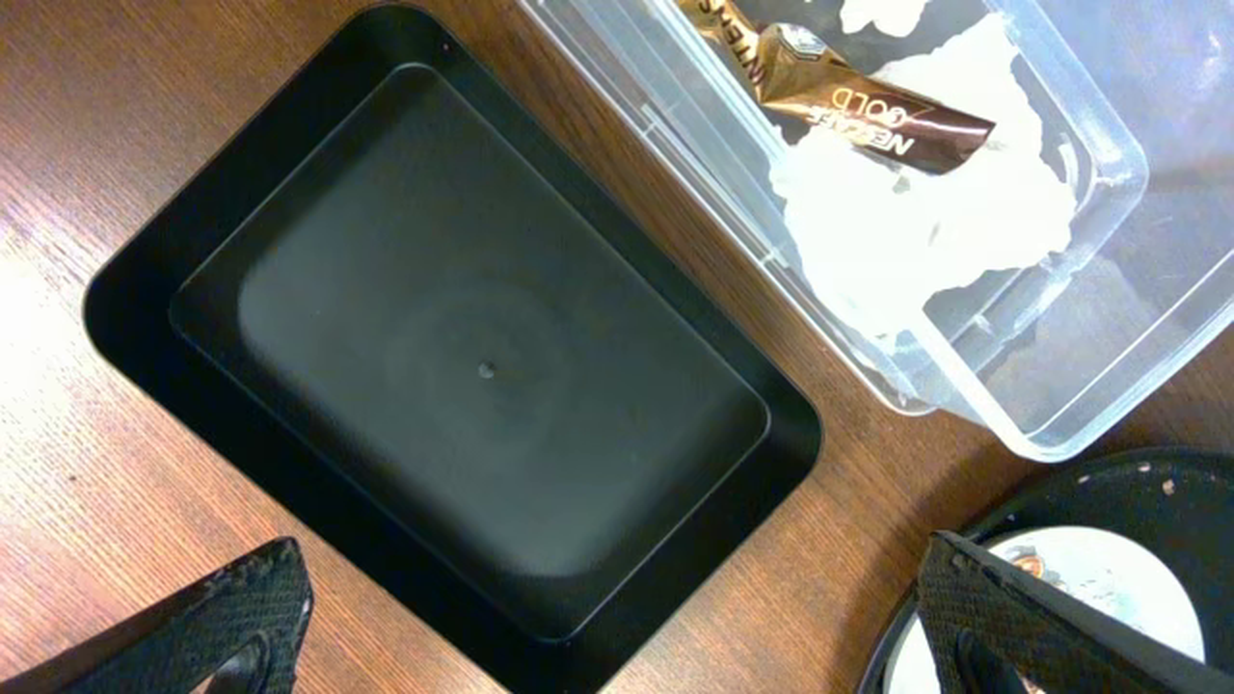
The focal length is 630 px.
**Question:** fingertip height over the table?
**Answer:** 214 millimetres

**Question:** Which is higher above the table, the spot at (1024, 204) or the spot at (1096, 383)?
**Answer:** the spot at (1096, 383)

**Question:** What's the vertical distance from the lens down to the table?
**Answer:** 305 millimetres

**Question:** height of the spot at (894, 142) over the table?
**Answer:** 38 millimetres

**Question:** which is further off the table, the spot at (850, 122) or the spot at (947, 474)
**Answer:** the spot at (850, 122)

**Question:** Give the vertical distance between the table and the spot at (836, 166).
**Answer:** 19 millimetres

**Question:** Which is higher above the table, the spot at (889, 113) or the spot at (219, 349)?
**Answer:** the spot at (889, 113)

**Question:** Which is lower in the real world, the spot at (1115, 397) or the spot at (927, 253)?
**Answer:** the spot at (927, 253)

